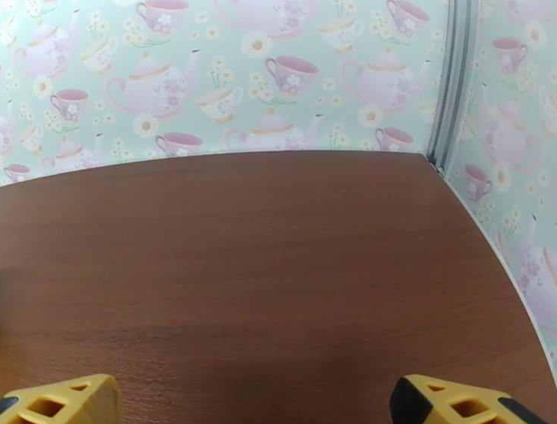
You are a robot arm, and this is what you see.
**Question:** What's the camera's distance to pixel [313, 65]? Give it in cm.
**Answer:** about 38.2 cm

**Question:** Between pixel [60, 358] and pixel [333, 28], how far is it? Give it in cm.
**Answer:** about 45.3 cm

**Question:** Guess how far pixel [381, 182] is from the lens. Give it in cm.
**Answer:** about 37.1 cm

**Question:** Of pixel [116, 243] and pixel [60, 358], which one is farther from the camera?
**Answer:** pixel [116, 243]

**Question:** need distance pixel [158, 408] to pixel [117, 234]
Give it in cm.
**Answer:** about 17.7 cm

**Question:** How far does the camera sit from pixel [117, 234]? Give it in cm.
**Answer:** about 28.2 cm

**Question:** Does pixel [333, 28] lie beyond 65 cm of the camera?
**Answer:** no

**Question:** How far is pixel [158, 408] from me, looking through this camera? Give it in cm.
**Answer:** about 16.3 cm

